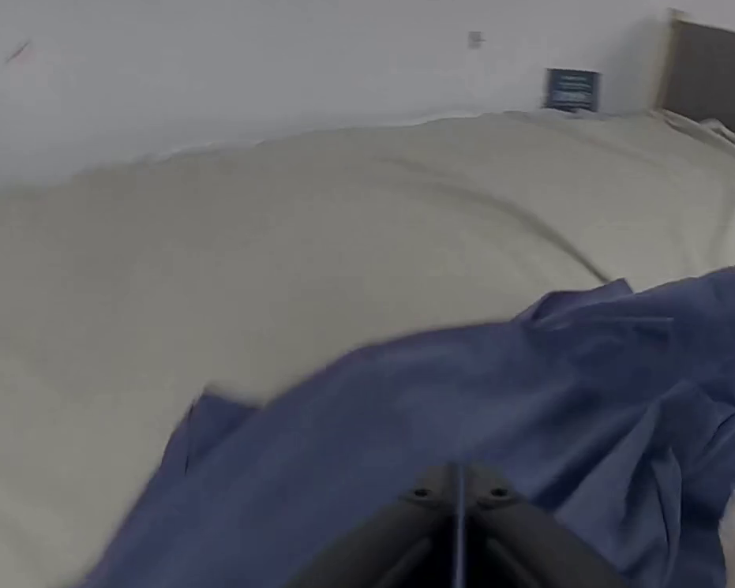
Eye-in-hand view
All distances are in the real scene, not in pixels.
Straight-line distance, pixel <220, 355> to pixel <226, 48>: 71 centimetres.
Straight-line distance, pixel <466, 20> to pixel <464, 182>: 56 centimetres.
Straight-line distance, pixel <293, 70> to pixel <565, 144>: 55 centimetres.
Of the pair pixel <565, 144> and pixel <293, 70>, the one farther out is pixel <293, 70>.
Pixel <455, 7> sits 83 centimetres from the camera.
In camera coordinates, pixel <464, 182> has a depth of 55 centimetres.
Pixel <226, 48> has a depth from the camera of 77 centimetres.
